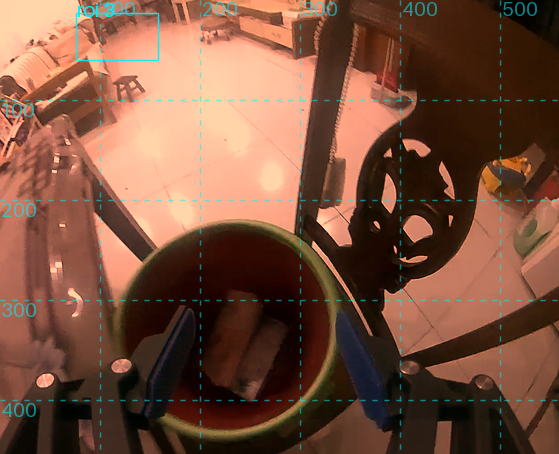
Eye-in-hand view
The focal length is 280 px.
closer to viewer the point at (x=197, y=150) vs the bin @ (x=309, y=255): The bin @ (x=309, y=255)
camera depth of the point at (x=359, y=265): 41.9 centimetres
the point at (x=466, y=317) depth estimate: 88.0 centimetres
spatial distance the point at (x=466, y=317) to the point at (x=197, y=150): 152.4 centimetres
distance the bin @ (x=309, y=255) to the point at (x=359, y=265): 15.7 centimetres
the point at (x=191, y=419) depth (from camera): 23.1 centimetres
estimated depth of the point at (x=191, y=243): 32.7 centimetres
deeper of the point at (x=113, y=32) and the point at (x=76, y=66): The point at (x=113, y=32)
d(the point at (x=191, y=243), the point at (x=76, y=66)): 188.6 centimetres
